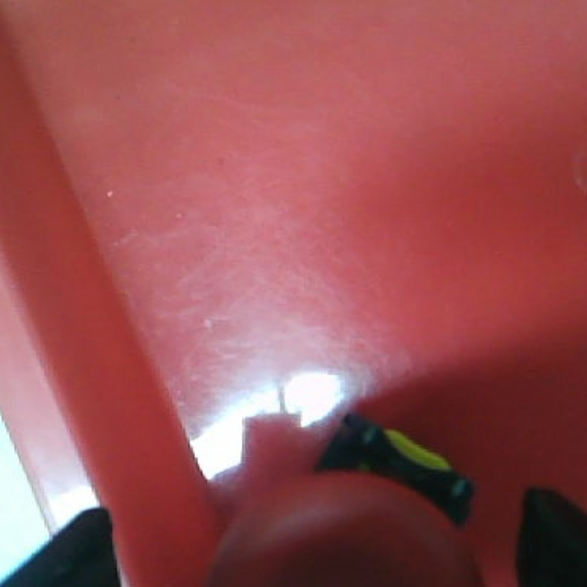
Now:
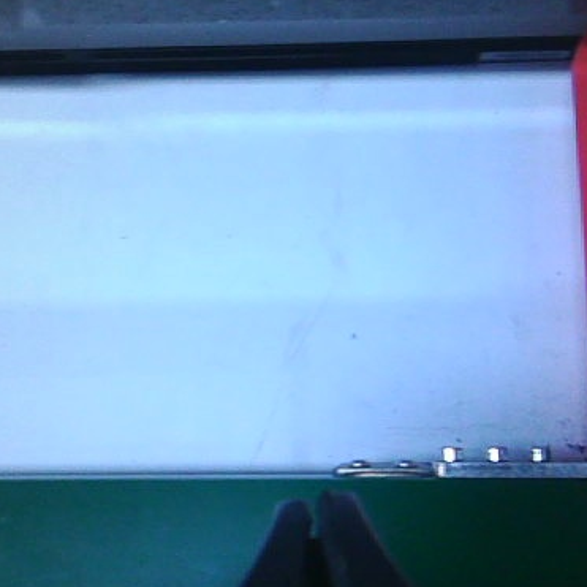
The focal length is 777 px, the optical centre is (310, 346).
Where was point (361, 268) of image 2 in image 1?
out of view
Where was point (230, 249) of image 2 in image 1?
out of view
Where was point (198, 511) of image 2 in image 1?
out of view
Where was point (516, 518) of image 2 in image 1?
out of view
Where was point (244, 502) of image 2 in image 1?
out of view
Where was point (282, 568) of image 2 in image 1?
on the gripper
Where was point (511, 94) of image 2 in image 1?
out of view
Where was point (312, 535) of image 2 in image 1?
on the gripper
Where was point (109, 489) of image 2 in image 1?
out of view
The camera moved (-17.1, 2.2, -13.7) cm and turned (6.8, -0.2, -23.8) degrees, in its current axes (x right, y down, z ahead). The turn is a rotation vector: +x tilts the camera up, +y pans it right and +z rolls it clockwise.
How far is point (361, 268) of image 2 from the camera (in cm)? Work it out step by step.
Match in image 1: out of view, so can't triangulate
Depth ≈ 33.2 cm
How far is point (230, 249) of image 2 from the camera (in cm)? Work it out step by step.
Match in image 1: out of view, so can't triangulate
Depth ≈ 33.7 cm
